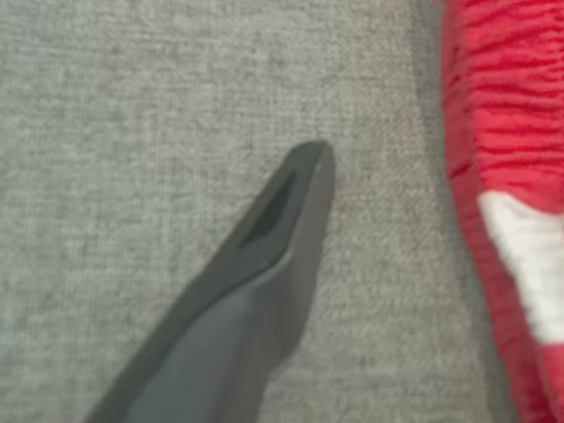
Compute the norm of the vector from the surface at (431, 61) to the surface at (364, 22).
about 1.4 cm

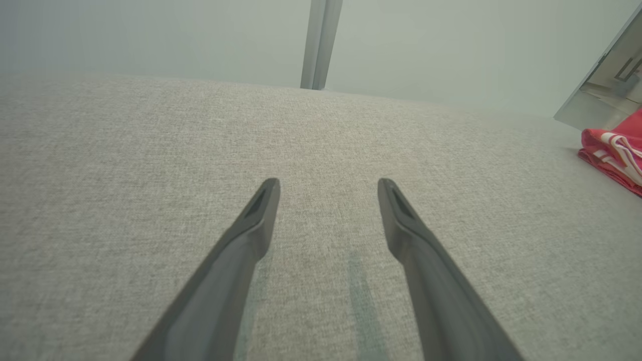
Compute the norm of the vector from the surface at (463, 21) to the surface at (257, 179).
about 73.8 cm

